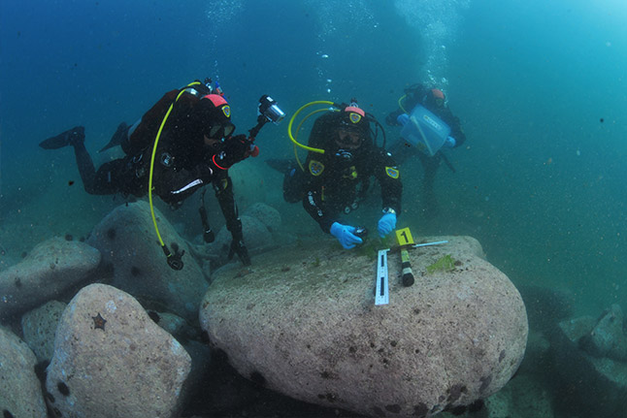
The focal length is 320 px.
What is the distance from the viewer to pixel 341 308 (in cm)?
302

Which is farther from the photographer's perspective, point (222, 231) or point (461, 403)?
point (222, 231)

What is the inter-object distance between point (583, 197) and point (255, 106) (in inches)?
1694

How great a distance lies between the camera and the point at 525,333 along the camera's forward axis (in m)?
3.07

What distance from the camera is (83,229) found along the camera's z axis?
10250mm

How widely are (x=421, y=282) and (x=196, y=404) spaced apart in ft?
8.93

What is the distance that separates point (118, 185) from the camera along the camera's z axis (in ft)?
16.1

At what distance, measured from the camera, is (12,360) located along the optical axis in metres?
3.33

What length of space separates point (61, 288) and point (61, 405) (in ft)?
7.55

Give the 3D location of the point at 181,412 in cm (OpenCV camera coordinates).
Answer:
(-136, 211, 329)

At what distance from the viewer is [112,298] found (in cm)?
304

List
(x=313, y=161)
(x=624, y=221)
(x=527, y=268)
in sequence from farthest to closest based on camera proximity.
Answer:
(x=624, y=221), (x=527, y=268), (x=313, y=161)

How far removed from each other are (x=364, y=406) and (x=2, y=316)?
553cm

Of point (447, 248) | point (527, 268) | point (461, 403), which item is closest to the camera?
point (461, 403)

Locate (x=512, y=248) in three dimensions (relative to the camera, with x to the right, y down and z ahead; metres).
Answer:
(6.51, 1.30, 10.38)

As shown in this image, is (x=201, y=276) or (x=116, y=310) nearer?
(x=116, y=310)

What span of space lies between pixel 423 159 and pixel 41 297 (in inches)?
410

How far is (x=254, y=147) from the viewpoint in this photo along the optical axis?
3.86m

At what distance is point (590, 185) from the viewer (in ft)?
68.2

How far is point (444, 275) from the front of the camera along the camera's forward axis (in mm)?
3188

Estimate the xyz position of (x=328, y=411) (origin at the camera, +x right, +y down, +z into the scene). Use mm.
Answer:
(155, 2094, 3279)

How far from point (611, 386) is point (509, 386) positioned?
1.81m
